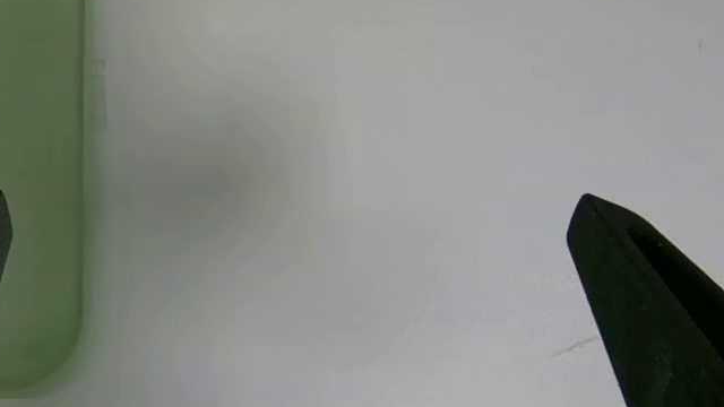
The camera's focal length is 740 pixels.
Prompt: For the log: distance between the spot at (432, 223) and the spot at (454, 218)? (in cm)
Response: 0.9 cm

Prompt: How far off is the spot at (454, 218) from whoever took this picture? (in cm)
Response: 31.4 cm

Prompt: I want to know how far the spot at (432, 223) is from the camera. (in cm)
Response: 31.2 cm

Prompt: From this vantage point, how far off is the spot at (238, 3)? (in cm)
Response: 31.3 cm

